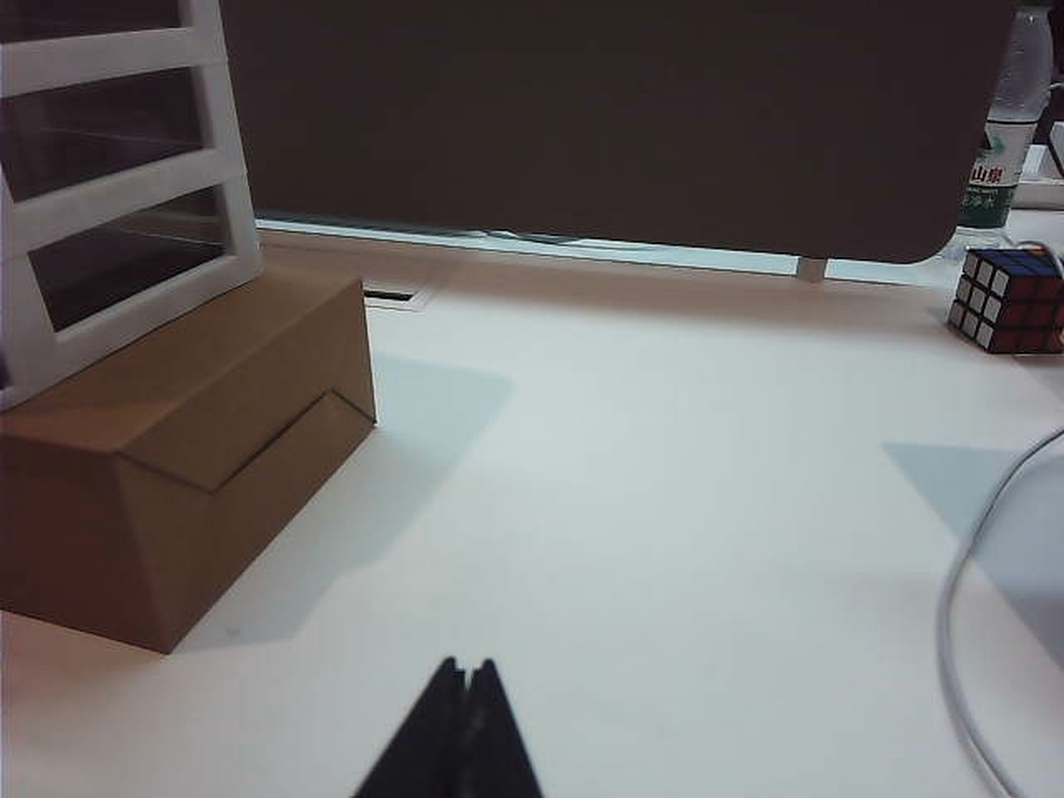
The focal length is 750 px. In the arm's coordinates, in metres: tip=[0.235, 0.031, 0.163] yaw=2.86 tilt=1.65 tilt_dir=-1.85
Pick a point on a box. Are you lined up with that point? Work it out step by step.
Box: pixel (185, 458)
Where the gripper would land, going straight down: below the image
Error right in the image ≈ -0.119 m
Error up in the image ≈ 0.164 m
Image right, in the arm's axes = (cos(yaw), sin(yaw)) = (cos(2.86), sin(2.86)) = (-0.961, 0.278)
Image up, in the arm's axes = (-sin(yaw), cos(yaw)) = (-0.278, -0.961)
Move = error right × image right + error up × image up = -0.119 × (-0.961, 0.278) + 0.164 × (-0.278, -0.961) = (0.069, -0.191) m
Target = tip + move = (0.235, 0.031) + (0.069, -0.191) = (0.304, -0.160) m
Distance to move = √(0.069² + (-0.191)²) = 0.203 m
Lined up (within 0.02 m)? 0.203 ≥ 0.02, so no
